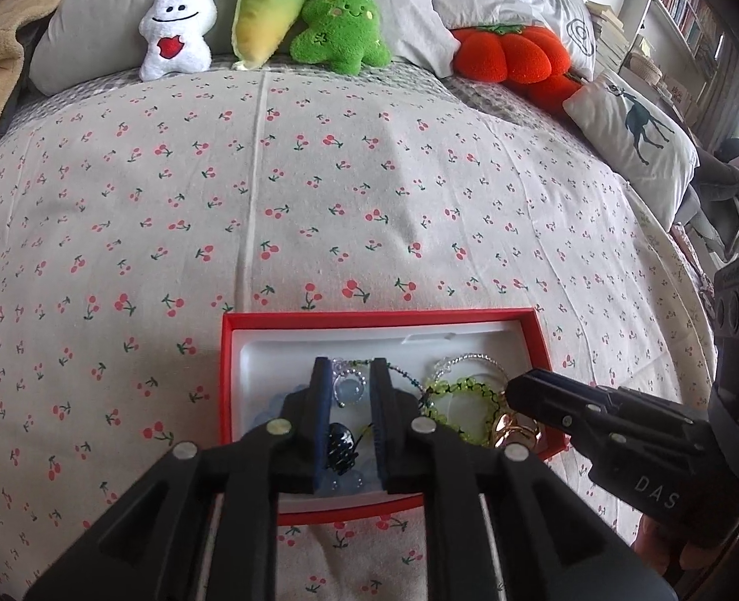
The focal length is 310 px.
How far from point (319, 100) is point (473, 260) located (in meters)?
0.22

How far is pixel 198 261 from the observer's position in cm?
18.3

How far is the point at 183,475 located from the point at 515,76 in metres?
0.79

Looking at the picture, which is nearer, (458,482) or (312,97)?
(458,482)

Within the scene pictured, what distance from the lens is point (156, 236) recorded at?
18.3 cm

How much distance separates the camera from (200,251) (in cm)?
18.7

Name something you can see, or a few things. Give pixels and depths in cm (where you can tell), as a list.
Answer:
- green bead bracelet (457, 391)
- red box (377, 318): 14.7 cm
- small ring (349, 387)
- deer pillow (636, 122)
- red pumpkin cushion (507, 52): 45.8 cm

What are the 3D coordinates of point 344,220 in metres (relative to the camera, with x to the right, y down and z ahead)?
(-0.019, -0.063, 0.233)

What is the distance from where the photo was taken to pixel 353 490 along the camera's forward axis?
0.12m

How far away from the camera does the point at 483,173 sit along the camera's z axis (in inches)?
11.87

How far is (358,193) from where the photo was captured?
0.24 m

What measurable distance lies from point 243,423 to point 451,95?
1.911ft

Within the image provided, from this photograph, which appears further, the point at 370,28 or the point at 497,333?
the point at 370,28

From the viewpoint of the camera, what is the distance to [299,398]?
0.309ft

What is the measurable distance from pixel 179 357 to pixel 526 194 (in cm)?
37.8

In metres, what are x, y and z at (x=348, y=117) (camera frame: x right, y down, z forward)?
(-0.018, -0.178, 0.262)

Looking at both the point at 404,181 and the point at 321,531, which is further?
the point at 404,181

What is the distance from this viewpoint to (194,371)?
154 mm
